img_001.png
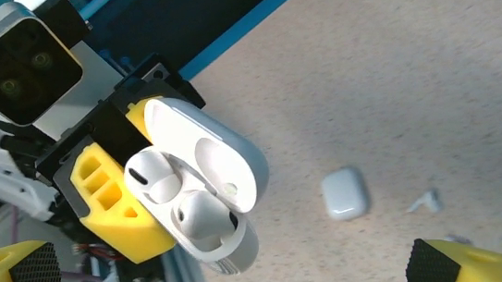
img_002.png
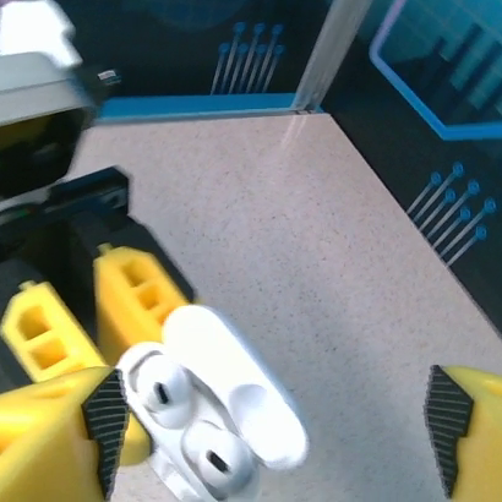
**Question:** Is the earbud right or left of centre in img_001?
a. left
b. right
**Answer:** a.

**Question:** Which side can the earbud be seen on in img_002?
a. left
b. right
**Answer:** a.

